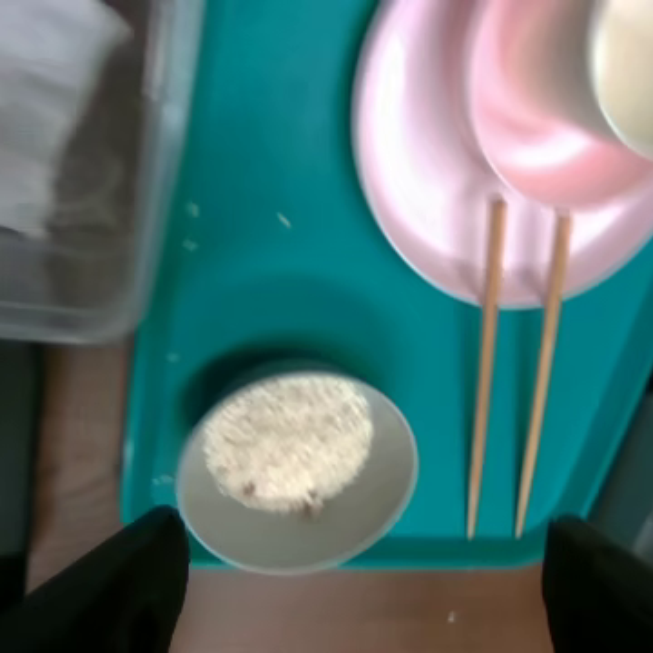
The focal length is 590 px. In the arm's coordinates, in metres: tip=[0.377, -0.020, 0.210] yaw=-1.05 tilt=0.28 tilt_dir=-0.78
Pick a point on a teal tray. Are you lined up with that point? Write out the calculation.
Teal tray: at (287, 282)
Spot straight below the gripper: (250, 239)
Error right in the picture ≈ 0.017 m
Error up in the picture ≈ -0.023 m
Picture right, in the arm's axes = (cos(yaw), sin(yaw)) = (cos(-1.05), sin(-1.05)) = (0.498, -0.867)
Picture up, in the arm's axes = (-sin(yaw), cos(yaw)) = (0.867, 0.498)
Move = error right × picture right + error up × picture up = 0.017 × (0.498, -0.867) + (-0.023) × (0.867, 0.498) = (-0.011, -0.026) m
Goal = tip + move = (0.377, -0.020) + (-0.011, -0.026) = (0.366, -0.046) m
Distance to move = √((-0.011)² + (-0.026)²) = 0.028 m
Lined up (within 0.02 m)? 0.028 ≥ 0.02, so no
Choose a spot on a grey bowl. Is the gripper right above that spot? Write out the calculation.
Grey bowl: at (267, 543)
Spot straight below the gripper: (250, 239)
Error right in the picture ≈ -0.004 m
Error up in the picture ≈ -0.161 m
Picture right, in the arm's axes = (cos(yaw), sin(yaw)) = (cos(-1.05), sin(-1.05)) = (0.498, -0.867)
Picture up, in the arm's axes = (-sin(yaw), cos(yaw)) = (0.867, 0.498)
Move = error right × picture right + error up × picture up = -0.004 × (0.498, -0.867) + (-0.161) × (0.867, 0.498) = (-0.142, -0.077) m
Goal = tip + move = (0.377, -0.020) + (-0.142, -0.077) = (0.235, -0.097) m
Distance to move = √((-0.142)² + (-0.077)²) = 0.162 m
Lined up (within 0.02 m)? 0.162 ≥ 0.02, so no
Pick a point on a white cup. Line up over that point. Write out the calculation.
White cup: at (643, 69)
Spot straight below the gripper: (250, 239)
Error right in the picture ≈ 0.172 m
Error up in the picture ≈ 0.077 m
Picture right, in the arm's axes = (cos(yaw), sin(yaw)) = (cos(-1.05), sin(-1.05)) = (0.498, -0.867)
Picture up, in the arm's axes = (-sin(yaw), cos(yaw)) = (0.867, 0.498)
Move = error right × picture right + error up × picture up = 0.172 × (0.498, -0.867) + 0.077 × (0.867, 0.498) = (0.152, -0.111) m
Goal = tip + move = (0.377, -0.020) + (0.152, -0.111) = (0.529, -0.131) m
Distance to move = √(0.152² + (-0.111)²) = 0.188 m
Lined up already (within 0.02 m)? 0.188 ≥ 0.02, so no
